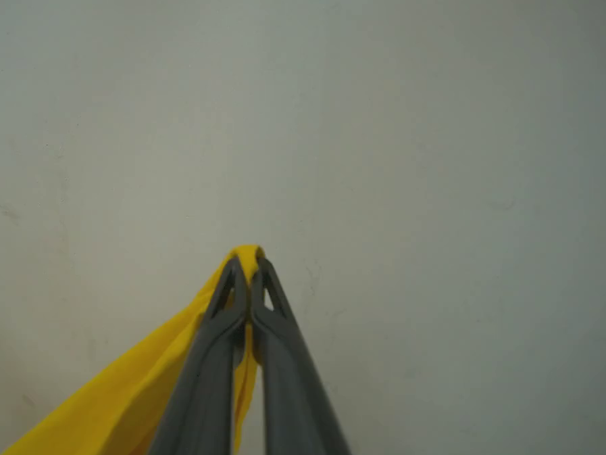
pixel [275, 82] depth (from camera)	287 millimeters
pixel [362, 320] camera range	325 millimeters
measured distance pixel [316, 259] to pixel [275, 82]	161 millimeters
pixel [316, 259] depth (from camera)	312 millimeters
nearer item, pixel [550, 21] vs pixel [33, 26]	pixel [33, 26]
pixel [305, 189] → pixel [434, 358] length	205 millimeters
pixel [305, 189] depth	303 millimeters
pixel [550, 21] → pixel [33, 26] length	452 millimeters
